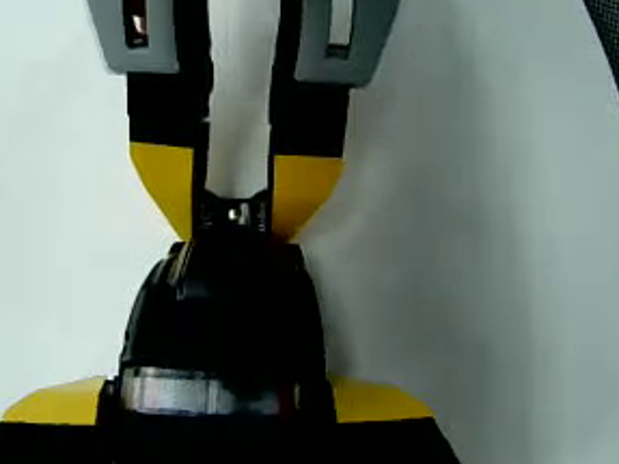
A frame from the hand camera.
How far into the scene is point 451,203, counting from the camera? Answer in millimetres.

186

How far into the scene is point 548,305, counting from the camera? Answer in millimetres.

182

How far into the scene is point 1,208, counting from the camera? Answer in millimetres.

166

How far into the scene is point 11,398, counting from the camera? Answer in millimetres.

151

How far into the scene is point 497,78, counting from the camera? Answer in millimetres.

201

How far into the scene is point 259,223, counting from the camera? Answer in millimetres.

160

